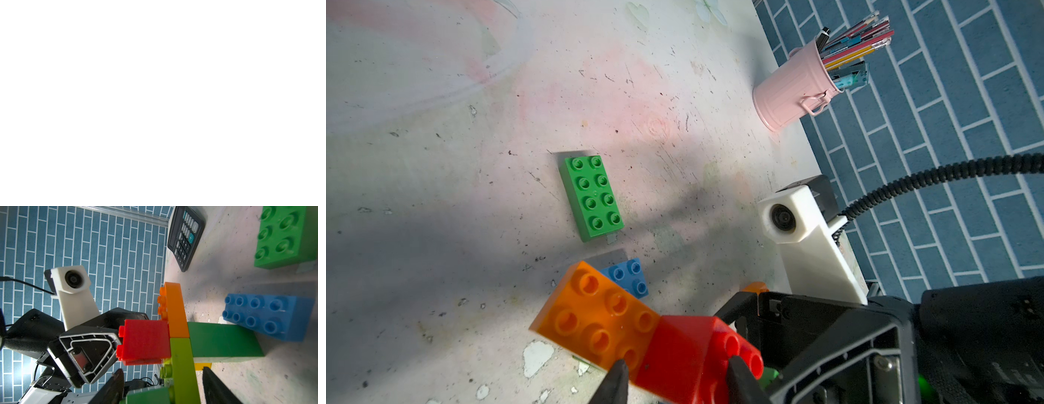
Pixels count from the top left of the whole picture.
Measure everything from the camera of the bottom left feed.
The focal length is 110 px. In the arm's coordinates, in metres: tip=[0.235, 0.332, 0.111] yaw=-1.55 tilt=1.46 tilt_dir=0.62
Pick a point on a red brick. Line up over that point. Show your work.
Red brick: at (144, 341)
Where the gripper would land: (260, 373)
Offset right in the picture ≈ 0.009 m (measured in the arm's xy plane; from this camera angle, the point appears left of the landing spot)
Offset up in the picture ≈ 0.021 m
Picture right, in the arm's axes = (cos(yaw), sin(yaw)) = (cos(-1.55), sin(-1.55)) = (0.021, -1.000)
Picture up, in the arm's axes = (-sin(yaw), cos(yaw)) = (1.000, 0.021)
Move = offset right × picture right + offset up × picture up = 0.009 × (0.021, -1.000) + 0.021 × (1.000, 0.021) = (0.021, -0.009) m
New position = tip + move = (0.235, 0.332) + (0.021, -0.009) = (0.256, 0.323) m
Length of the move = √(0.021² + (-0.009)²) = 0.023 m
Lined up before moving (within 0.02 m)? 0.023 ≥ 0.02, so no
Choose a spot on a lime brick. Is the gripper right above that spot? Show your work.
Lime brick: at (181, 360)
Where the gripper would land: (260, 373)
Offset right in the picture ≈ 0.012 m (measured in the arm's xy plane; from this camera angle, the point appears left of the landing spot)
Offset up in the picture ≈ 0.008 m
Picture right, in the arm's axes = (cos(yaw), sin(yaw)) = (cos(-1.55), sin(-1.55)) = (0.021, -1.000)
Picture up, in the arm's axes = (-sin(yaw), cos(yaw)) = (1.000, 0.021)
Move = offset right × picture right + offset up × picture up = 0.012 × (0.021, -1.000) + 0.008 × (1.000, 0.021) = (0.008, -0.012) m
New position = tip + move = (0.235, 0.332) + (0.008, -0.012) = (0.243, 0.320) m
Length of the move = √(0.008² + (-0.012)²) = 0.014 m
Lined up (within 0.02 m)? 0.014 < 0.02, so yes
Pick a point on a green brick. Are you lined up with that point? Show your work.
Green brick: at (223, 341)
Where the gripper would land: (260, 373)
Offset right in the picture ≈ 0.010 m (measured in the arm's xy plane; from this camera angle, the point appears left of the landing spot)
Offset up in the picture ≈ 0.025 m
Picture right, in the arm's axes = (cos(yaw), sin(yaw)) = (cos(-1.55), sin(-1.55)) = (0.021, -1.000)
Picture up, in the arm's axes = (-sin(yaw), cos(yaw)) = (1.000, 0.021)
Move = offset right × picture right + offset up × picture up = 0.010 × (0.021, -1.000) + 0.025 × (1.000, 0.021) = (0.025, -0.009) m
New position = tip + move = (0.235, 0.332) + (0.025, -0.009) = (0.260, 0.323) m
Length of the move = √(0.025² + (-0.009)²) = 0.027 m
Lined up (within 0.02 m)? 0.027 ≥ 0.02, so no
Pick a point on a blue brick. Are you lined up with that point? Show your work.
Blue brick: at (268, 316)
Where the gripper would land: (260, 373)
Offset right in the picture ≈ 0.040 m
Offset up in the picture ≈ 0.038 m
Picture right, in the arm's axes = (cos(yaw), sin(yaw)) = (cos(-1.55), sin(-1.55)) = (0.021, -1.000)
Picture up, in the arm's axes = (-sin(yaw), cos(yaw)) = (1.000, 0.021)
Move = offset right × picture right + offset up × picture up = 0.040 × (0.021, -1.000) + 0.038 × (1.000, 0.021) = (0.039, -0.039) m
New position = tip + move = (0.235, 0.332) + (0.039, -0.039) = (0.274, 0.293) m
Length of the move = √(0.039² + (-0.039)²) = 0.055 m
Lined up (within 0.02 m)? 0.055 ≥ 0.02, so no
